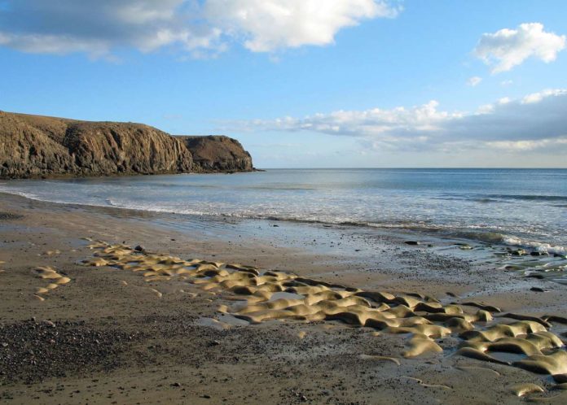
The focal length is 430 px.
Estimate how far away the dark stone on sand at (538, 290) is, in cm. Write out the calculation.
Opposite edges: (529, 288), (546, 291)
Real size: about 30.7 cm
Apparent size = sqrt((546 - 529)^2 + (291 - 288)^2) = 17 px
Depth = focal length * real size / apparent size = 430 * 30.7 / 17 = 776.5 cm
